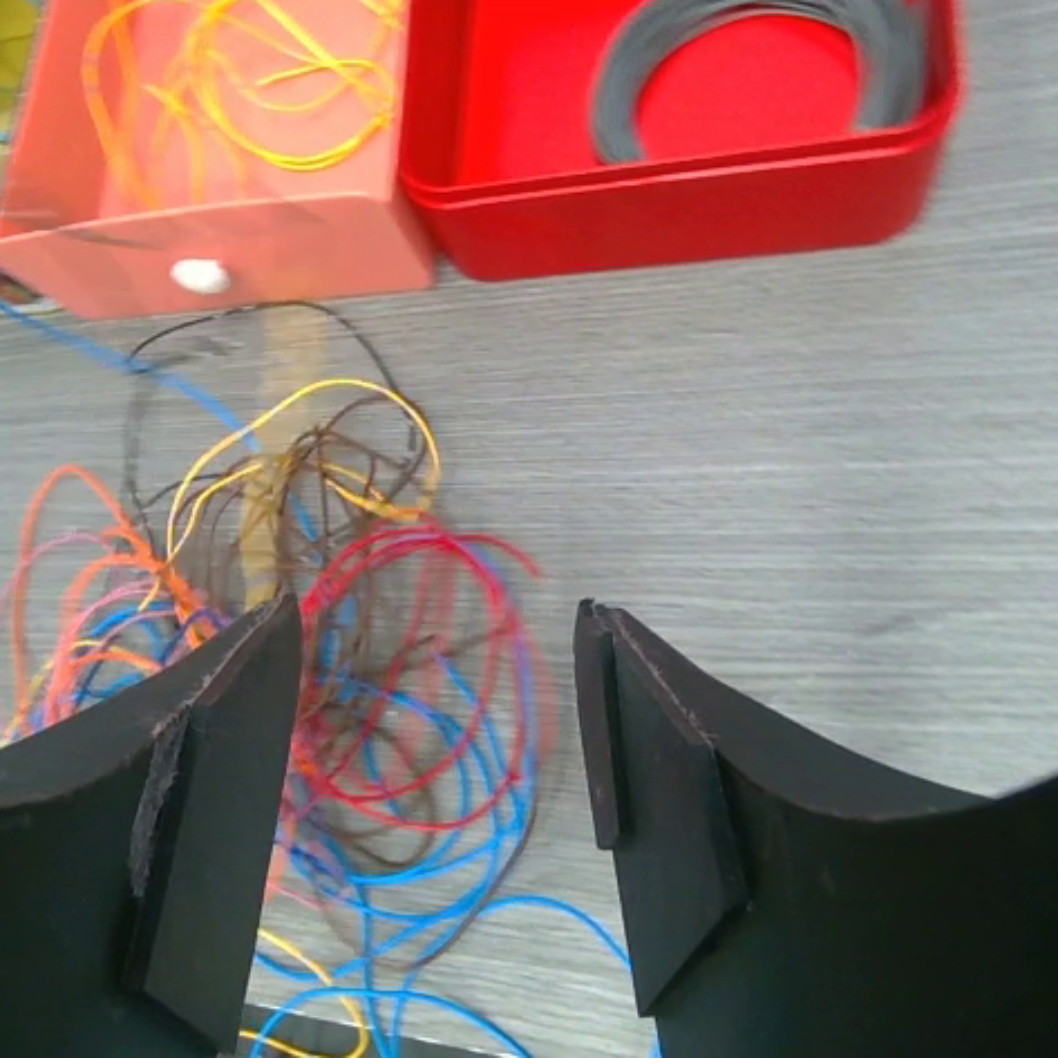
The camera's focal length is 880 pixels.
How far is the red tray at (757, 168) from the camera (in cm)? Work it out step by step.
True span ≈ 18.2 cm
Edge pixels: (403, 134), (947, 134)
Apparent span = 947 - 403 = 544 px
Distance from the camera = focal length * true span / apparent span = 880 * 18.2 / 544 = 29.4 cm
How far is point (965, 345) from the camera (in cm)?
29.4
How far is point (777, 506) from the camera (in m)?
0.300
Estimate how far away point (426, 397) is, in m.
0.352
